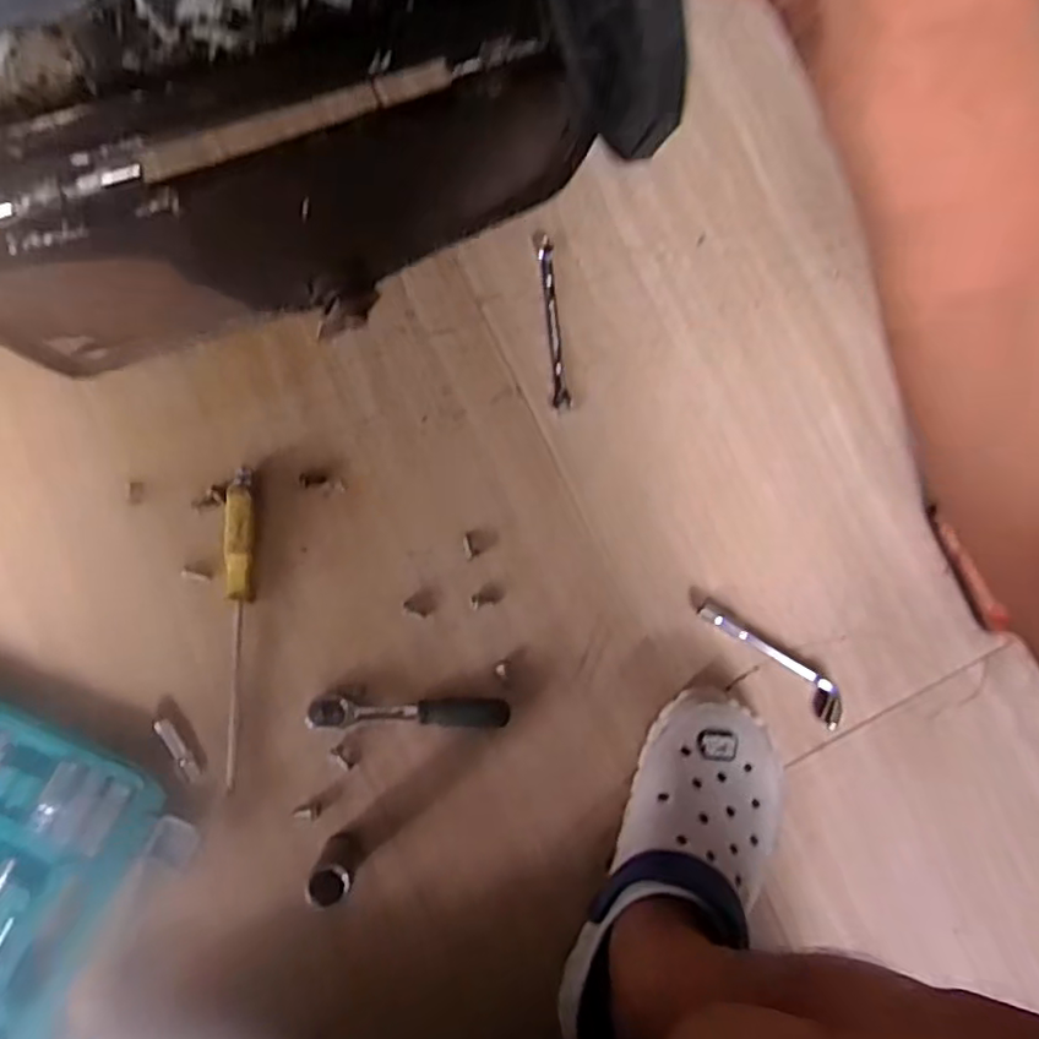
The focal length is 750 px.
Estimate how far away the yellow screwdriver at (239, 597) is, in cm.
56.0
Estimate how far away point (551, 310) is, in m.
0.631
